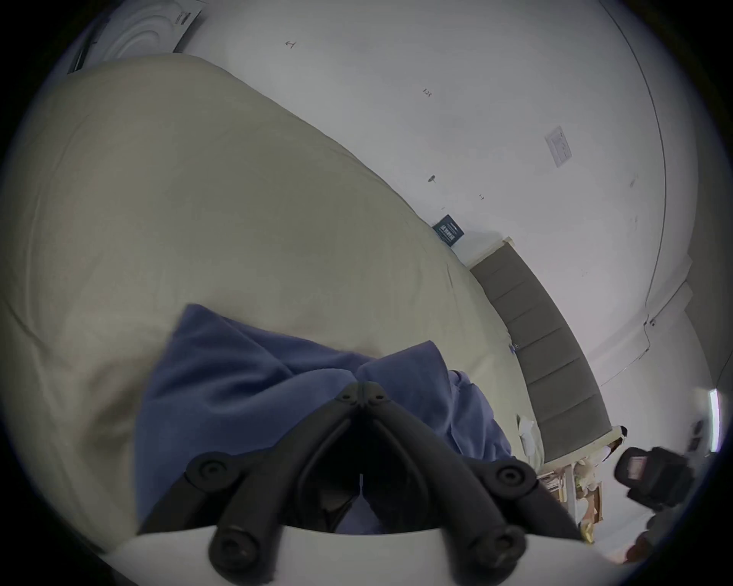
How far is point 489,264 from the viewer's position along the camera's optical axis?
113.6 centimetres

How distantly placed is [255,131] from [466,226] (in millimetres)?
1163

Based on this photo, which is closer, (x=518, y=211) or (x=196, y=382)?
(x=196, y=382)

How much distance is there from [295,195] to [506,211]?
4.114 ft

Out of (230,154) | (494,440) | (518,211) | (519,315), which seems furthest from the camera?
(518,211)

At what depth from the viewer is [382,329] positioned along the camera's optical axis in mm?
267

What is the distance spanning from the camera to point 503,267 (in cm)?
105.0

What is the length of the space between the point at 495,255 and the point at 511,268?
0.523 ft

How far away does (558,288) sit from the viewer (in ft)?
4.845

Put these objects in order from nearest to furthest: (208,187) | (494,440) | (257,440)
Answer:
(257,440) → (208,187) → (494,440)

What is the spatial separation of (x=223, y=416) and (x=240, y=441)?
0.057 feet

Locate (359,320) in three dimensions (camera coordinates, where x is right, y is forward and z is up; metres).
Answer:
(-0.008, 0.245, -0.030)

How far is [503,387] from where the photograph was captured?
50.5 cm

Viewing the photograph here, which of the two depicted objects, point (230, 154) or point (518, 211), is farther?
point (518, 211)

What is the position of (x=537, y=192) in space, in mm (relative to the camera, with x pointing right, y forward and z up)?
(1021, 940, 613)

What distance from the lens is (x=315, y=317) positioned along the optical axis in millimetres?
200

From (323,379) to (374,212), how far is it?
0.448 metres

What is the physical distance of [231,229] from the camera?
0.178 meters

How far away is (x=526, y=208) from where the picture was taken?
1025 millimetres

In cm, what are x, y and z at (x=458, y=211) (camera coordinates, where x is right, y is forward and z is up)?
(51.1, 109.1, 46.0)

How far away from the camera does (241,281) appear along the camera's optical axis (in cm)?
16.1

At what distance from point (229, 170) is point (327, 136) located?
73.8 centimetres
